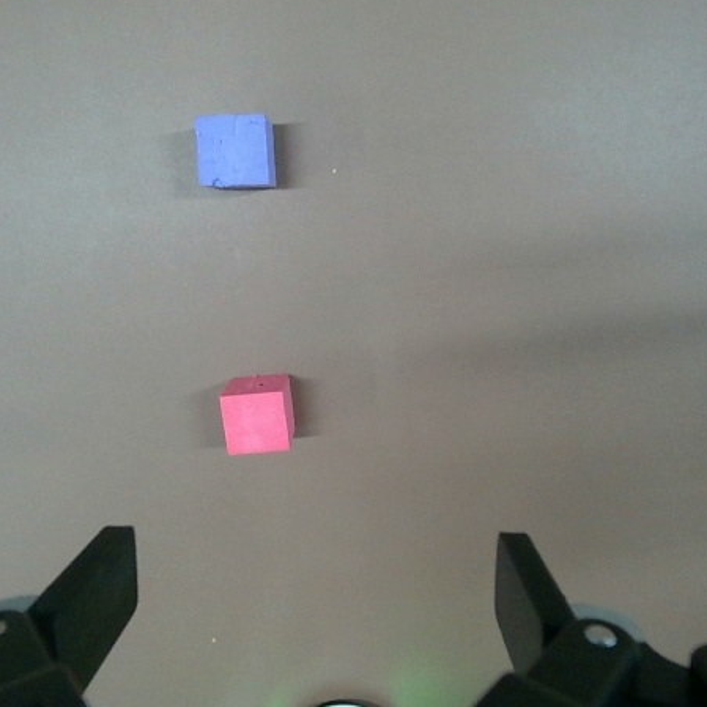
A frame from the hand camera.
Query: Turn the image upside down: which of the pink cube @ <259, 419> or the purple cube @ <233, 140> would now appear lower? Answer in JSON.
Result: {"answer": "the purple cube"}
Query: If the gripper visits the purple cube @ <233, 140> and then comes home, is the homeward part of the trip rightward as seen from the wrist camera? Answer in JSON.
Result: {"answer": "yes"}
